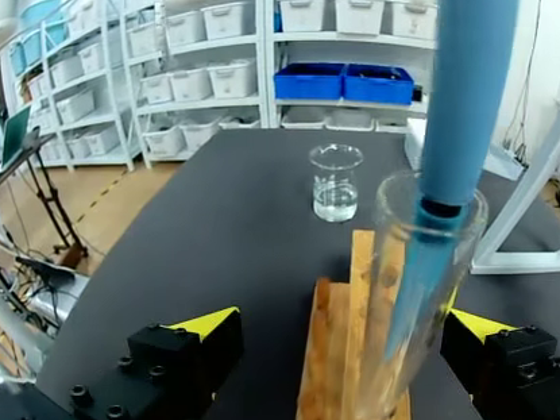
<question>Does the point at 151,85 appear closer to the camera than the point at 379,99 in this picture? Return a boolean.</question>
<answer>false</answer>
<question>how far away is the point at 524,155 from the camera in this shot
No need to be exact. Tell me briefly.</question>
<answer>Close to 1.9 m.</answer>
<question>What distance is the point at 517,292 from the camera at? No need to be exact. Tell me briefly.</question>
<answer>Roughly 0.2 m.</answer>
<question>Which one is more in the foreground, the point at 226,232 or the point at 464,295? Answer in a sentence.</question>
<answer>The point at 464,295 is closer to the camera.</answer>
